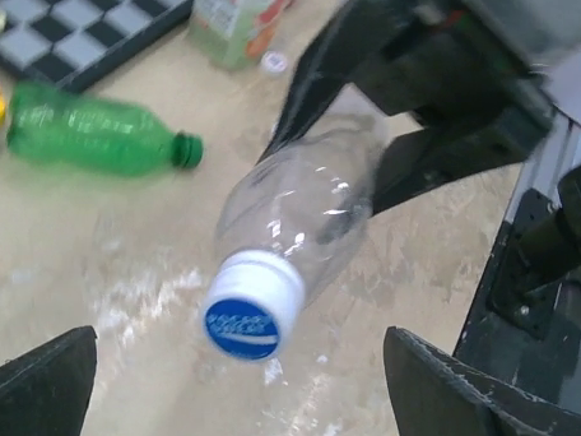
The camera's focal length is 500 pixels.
If the gripper pulled the green bottle at (102,134) sideways toward itself, which way would the green bottle at (102,134) slide, right or left, from the camera's view?
Right.
To get closer to the green cap at (187,147), which way should the gripper slide sideways in the camera's view, left or right?
Left.
To grab the green cap at (187,147), should the gripper move toward the left or right side of the image?
Left.
